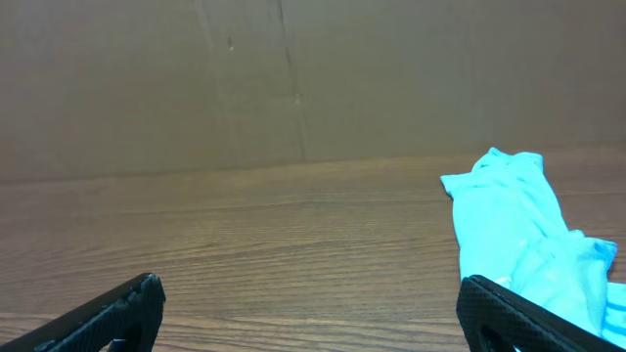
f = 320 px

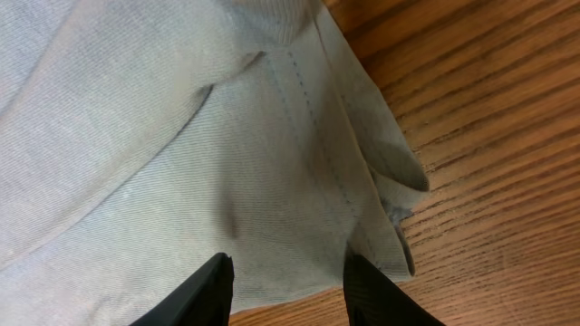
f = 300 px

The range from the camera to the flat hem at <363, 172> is 9.3 cm.
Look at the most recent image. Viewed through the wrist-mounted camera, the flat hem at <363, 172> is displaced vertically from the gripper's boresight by 2.9 cm up.
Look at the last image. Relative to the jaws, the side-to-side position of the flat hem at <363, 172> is 2.4 cm right.
